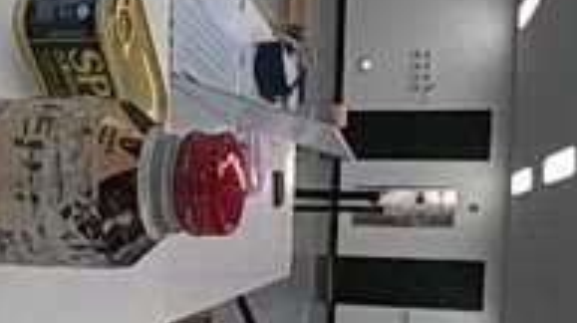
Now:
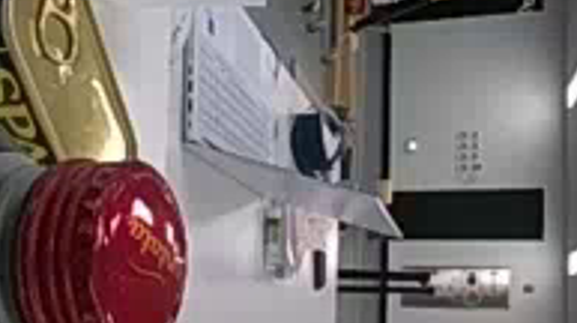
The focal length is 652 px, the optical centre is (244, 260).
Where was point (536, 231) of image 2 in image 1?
[483, 152]
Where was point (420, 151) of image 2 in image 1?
[373, 70]
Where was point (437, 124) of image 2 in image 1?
[391, 42]
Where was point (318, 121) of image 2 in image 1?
[279, 49]
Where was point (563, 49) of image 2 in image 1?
out of view
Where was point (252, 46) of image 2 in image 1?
out of view
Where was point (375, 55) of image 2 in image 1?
out of view
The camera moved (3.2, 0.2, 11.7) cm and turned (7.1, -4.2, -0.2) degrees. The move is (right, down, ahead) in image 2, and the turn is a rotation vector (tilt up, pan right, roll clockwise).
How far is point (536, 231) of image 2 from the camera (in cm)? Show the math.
Match in image 1: (483, 152)
Lens distortion: small
Corrected for the turn = (483, 152) rotated by (-7.1, 4.2, 0.2) degrees = (536, 233)
Disparity in y = 233 - 231 = 2 px, too small to triangulate
Depth ≈ 762.6 cm
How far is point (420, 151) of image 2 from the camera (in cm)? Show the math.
Match in image 1: (373, 70)
Lens distortion: small
Corrected for the turn = (373, 70) rotated by (-7.1, 4.2, 0.2) degrees = (420, 153)
Disparity in y = 153 - 151 = 2 px, too small to triangulate
Depth ≈ 795.2 cm
